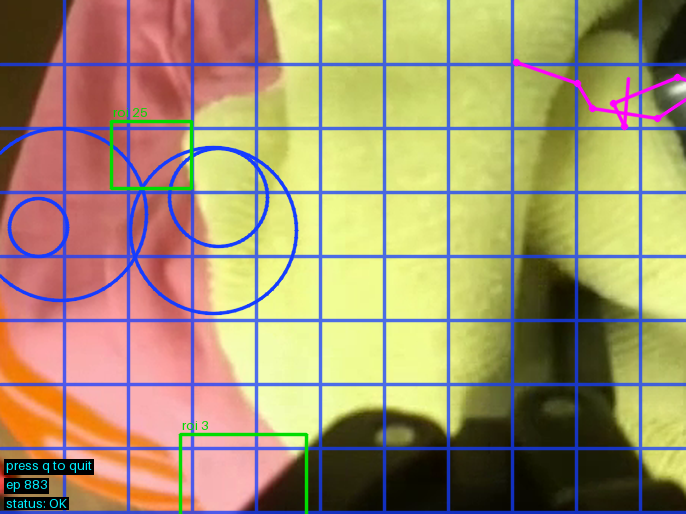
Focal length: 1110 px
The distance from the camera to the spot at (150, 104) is 265 mm.
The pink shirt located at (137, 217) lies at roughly 227 mm from the camera.
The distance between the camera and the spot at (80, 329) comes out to 224 mm.
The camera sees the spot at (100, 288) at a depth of 223 mm.
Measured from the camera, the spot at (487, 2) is 142 mm away.
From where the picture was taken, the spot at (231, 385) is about 201 mm away.
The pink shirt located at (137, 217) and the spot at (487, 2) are 106 mm apart.
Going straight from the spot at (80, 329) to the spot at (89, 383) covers 12 mm.
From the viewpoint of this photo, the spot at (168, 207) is 219 mm away.
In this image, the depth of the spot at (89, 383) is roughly 229 mm.
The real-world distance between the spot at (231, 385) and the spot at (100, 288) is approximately 38 mm.
